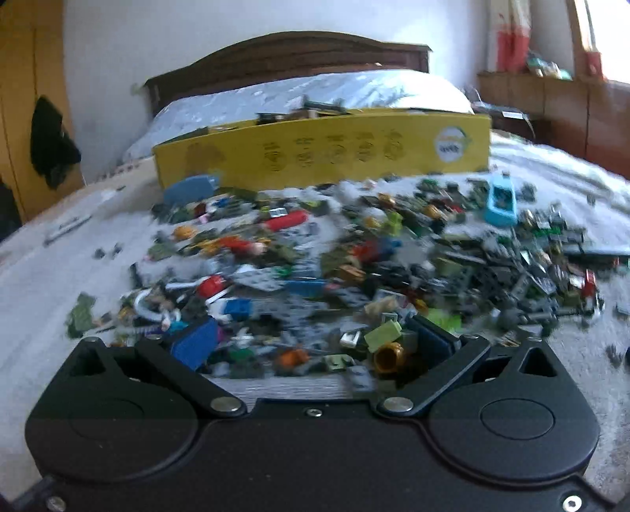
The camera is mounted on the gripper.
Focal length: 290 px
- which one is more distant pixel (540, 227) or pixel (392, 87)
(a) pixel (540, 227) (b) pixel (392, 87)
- b
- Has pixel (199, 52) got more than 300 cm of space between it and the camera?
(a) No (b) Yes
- a
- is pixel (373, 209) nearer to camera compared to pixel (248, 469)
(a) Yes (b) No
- b
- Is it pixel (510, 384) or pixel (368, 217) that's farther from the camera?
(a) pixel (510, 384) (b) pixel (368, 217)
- b
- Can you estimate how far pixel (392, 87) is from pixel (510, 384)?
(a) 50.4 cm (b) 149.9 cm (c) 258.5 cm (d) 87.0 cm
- b
